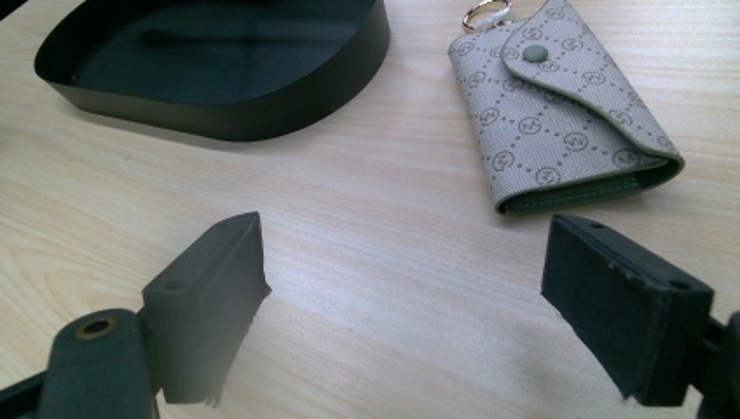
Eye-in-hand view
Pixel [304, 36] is 0.0 centimetres above the table.
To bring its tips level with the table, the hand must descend 4.6 centimetres.
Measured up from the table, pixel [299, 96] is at 2.1 centimetres.
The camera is 14.3 centimetres above the table.
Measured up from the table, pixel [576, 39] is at 2.5 centimetres.
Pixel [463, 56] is 1.9 centimetres above the table.
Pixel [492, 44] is 2.2 centimetres above the table.
